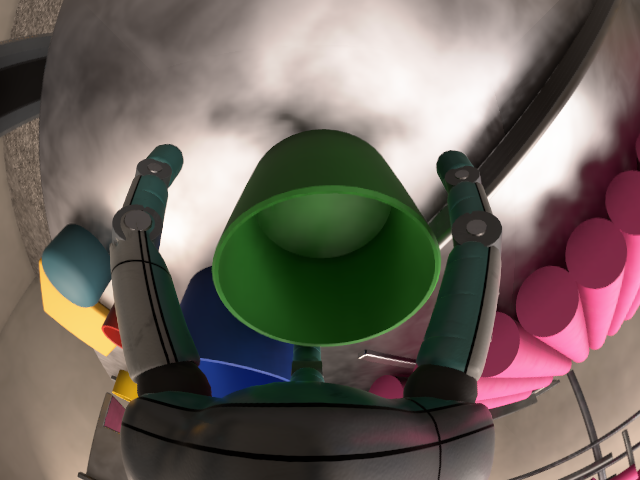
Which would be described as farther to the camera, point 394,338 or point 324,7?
point 394,338

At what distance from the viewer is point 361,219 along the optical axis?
17.8 centimetres

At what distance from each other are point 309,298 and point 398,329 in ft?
0.369

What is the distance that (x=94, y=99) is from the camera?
4.19 inches

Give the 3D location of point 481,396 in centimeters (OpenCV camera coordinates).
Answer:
(21.9, 21.2, 23.9)

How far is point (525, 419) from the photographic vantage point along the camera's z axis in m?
1.215

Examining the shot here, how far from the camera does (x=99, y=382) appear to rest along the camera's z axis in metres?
1.400

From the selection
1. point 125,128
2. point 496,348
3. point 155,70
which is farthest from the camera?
point 496,348

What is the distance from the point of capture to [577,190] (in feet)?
0.414

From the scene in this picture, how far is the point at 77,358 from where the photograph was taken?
137.6cm

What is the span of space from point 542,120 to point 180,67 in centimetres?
23.0

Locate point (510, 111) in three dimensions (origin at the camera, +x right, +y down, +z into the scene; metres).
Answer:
(0.136, -0.092, 0.124)

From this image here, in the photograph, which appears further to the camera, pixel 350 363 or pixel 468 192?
pixel 350 363

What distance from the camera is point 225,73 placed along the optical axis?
114 mm

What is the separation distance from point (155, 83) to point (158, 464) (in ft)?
0.589

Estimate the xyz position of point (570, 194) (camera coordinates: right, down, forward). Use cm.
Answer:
(20.9, -3.8, 12.9)

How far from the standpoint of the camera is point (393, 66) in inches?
4.51

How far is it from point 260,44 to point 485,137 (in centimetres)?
15.8

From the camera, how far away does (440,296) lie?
0.208 ft

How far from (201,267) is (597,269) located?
0.366 meters

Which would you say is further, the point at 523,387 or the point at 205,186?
the point at 523,387

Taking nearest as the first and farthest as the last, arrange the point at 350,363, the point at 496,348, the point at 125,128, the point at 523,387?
the point at 125,128, the point at 496,348, the point at 350,363, the point at 523,387

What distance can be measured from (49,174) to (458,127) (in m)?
0.359
